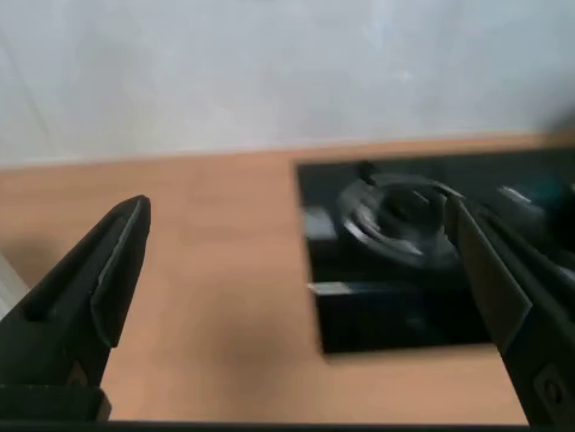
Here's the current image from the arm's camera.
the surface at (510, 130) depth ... 32.3 inches
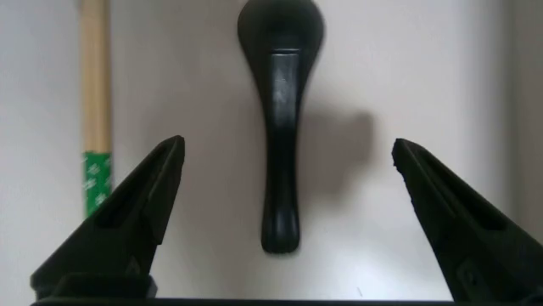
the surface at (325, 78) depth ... 6.2 inches
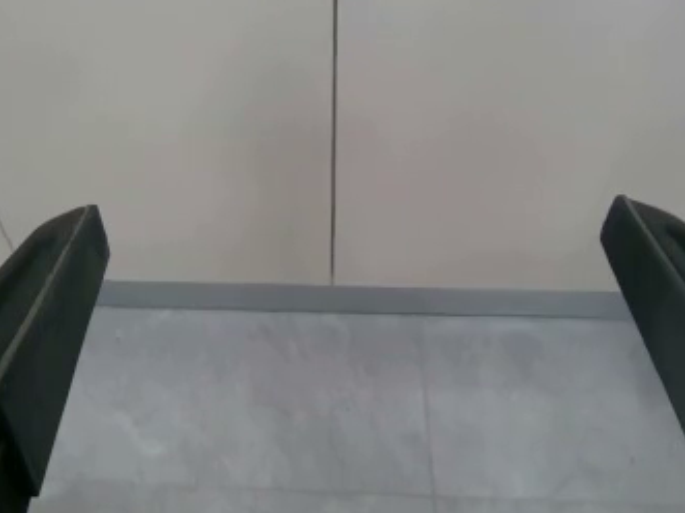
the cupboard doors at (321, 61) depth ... 25.5 inches
